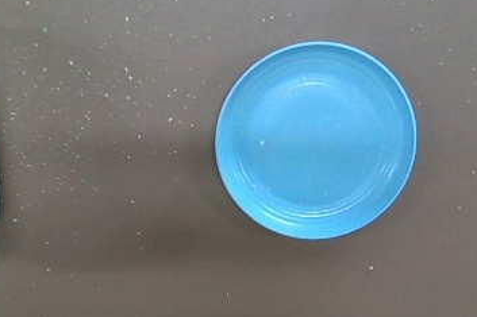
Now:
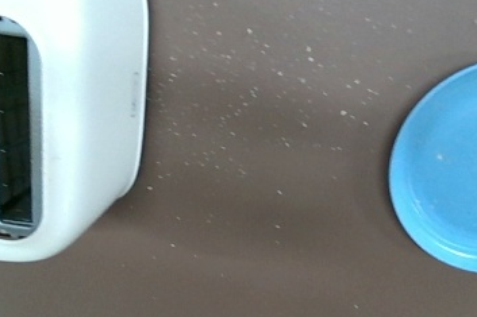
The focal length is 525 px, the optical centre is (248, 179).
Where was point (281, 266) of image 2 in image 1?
[151, 269]
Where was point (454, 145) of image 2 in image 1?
[271, 129]
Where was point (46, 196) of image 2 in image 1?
out of view
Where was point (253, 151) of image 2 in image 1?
[100, 169]
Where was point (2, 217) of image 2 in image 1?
out of view
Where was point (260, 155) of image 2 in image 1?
[107, 171]
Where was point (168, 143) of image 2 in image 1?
[22, 176]
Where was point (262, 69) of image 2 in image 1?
[91, 94]
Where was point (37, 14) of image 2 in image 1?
out of view
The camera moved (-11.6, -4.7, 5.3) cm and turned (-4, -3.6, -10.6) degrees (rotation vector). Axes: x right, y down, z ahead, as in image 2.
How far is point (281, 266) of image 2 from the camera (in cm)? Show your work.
In image 1: (151, 269)
Lens distortion: small
With the camera's turn undone = (151, 269) rotated by (4, 3.6, 10.6) degrees = (174, 215)
Shift in x = 174 − 281 = -107 px
Pixels from centre = 174 − 248 = -74 px
Depth = (focal length × move right − pixels from centre × move ahead) / shift = (525 × (-11.6) − (-74) × 5.3) / (-107) = (-6090 − (-392.2)) / (-107) = -5697.8 / (-107) = 53.3 cm
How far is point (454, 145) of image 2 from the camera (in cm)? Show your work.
In image 1: (271, 129)
Lens distortion: small
With the camera's turn undone = (271, 129) rotated by (4, 3.6, 10.6) degrees = (317, 100)
Shift in x = 317 − 454 = -137 px
Pixels from centre = 317 − 248 = 69 px
Depth = (focal length × move right − pixels from centre × move ahead) / shift = (525 × (-11.6) − 69 × 5.3) / (-137) = (-6090 − 365.7) / (-137) = -6455.7 / (-137) = 47.1 cm
